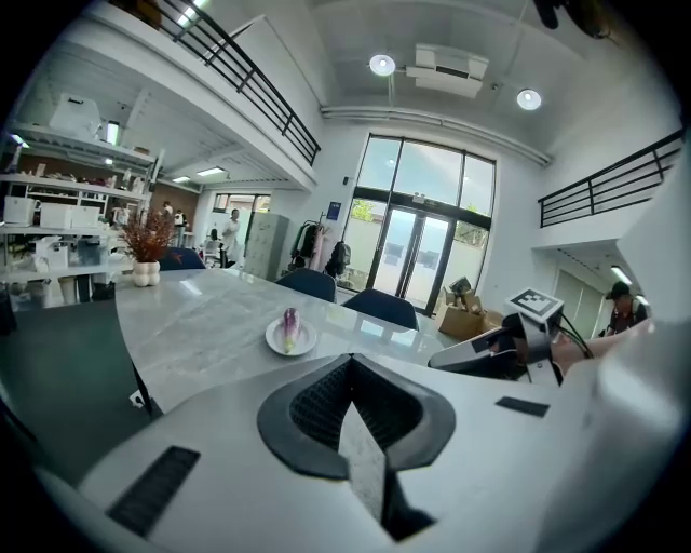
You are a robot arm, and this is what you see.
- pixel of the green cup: not in view
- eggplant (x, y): (289, 323)
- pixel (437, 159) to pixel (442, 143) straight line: 0.47 m
